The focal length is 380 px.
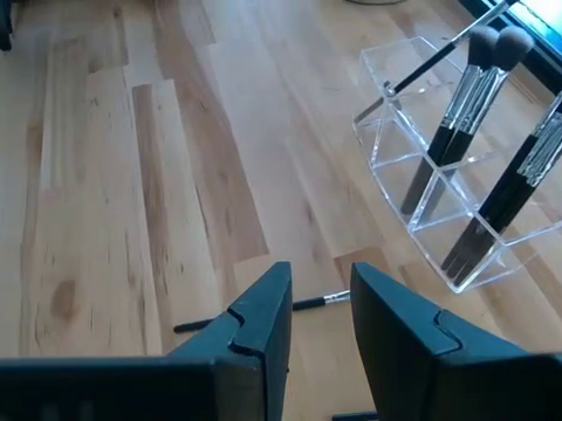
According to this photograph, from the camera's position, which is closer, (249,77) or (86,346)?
(86,346)

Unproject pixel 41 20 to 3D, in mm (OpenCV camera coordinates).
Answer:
(-295, -235, 475)

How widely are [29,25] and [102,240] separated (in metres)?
0.344

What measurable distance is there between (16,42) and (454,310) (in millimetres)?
542

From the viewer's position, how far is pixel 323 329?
25.8cm

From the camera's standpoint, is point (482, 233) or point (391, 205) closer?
point (482, 233)

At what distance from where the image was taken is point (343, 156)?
34.0 centimetres

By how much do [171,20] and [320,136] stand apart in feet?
0.853

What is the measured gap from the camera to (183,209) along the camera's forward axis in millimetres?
316

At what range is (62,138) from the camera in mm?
365

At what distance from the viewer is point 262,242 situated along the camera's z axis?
29.6 centimetres

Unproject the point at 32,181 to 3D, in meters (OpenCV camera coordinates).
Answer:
(-0.218, -0.025, 0.338)

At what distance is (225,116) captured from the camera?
37.2 cm

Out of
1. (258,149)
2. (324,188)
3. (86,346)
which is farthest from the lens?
(258,149)

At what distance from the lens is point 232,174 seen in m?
0.333

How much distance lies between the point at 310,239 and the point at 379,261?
0.055 m

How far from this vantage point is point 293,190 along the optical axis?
1.056ft
